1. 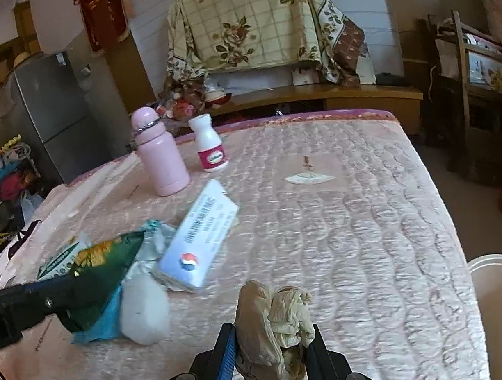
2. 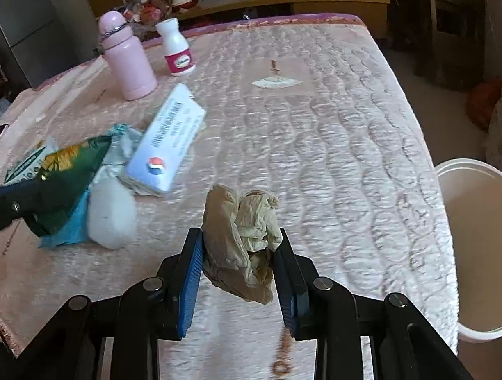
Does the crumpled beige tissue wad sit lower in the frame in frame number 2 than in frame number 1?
no
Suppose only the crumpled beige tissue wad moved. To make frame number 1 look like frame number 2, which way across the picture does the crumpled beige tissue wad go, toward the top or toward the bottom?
toward the top
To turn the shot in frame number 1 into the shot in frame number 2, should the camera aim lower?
yes
